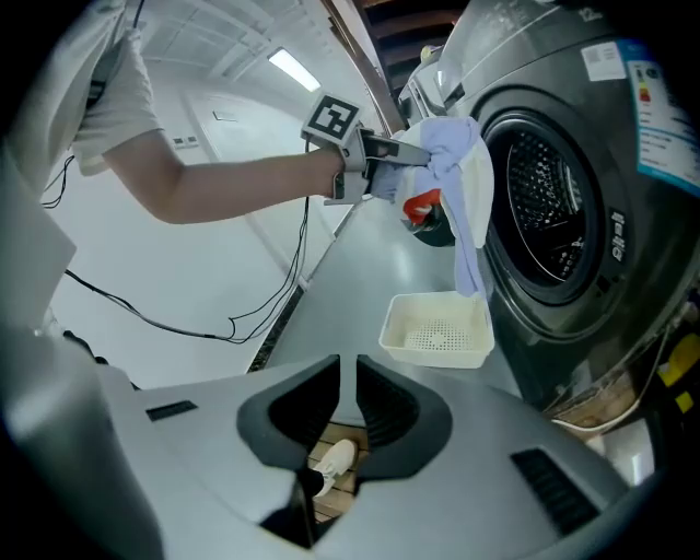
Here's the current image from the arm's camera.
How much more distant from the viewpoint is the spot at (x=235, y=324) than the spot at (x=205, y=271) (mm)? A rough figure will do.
109
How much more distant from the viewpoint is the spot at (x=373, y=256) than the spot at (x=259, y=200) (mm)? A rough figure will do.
1208
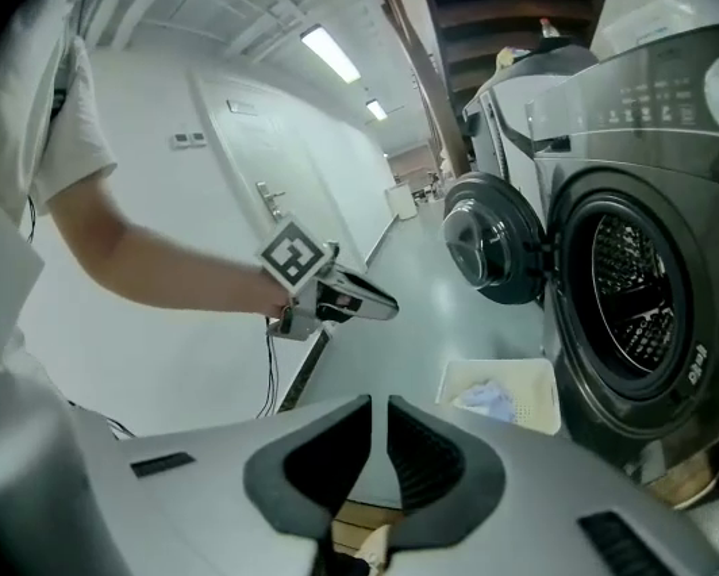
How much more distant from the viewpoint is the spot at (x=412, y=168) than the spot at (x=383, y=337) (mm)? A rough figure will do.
2660
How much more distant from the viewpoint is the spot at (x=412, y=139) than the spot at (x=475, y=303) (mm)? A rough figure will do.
2474
